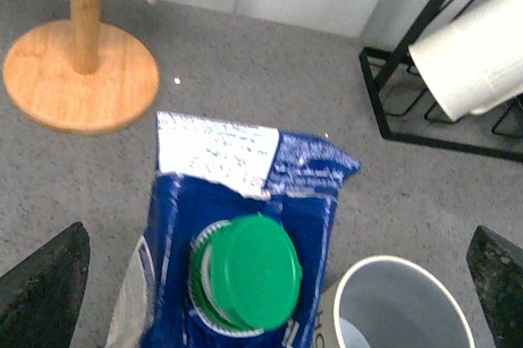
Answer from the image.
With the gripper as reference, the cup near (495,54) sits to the right.
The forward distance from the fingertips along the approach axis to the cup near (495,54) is 29 cm.
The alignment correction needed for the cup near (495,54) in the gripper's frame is 21 cm to the right and 4 cm down.
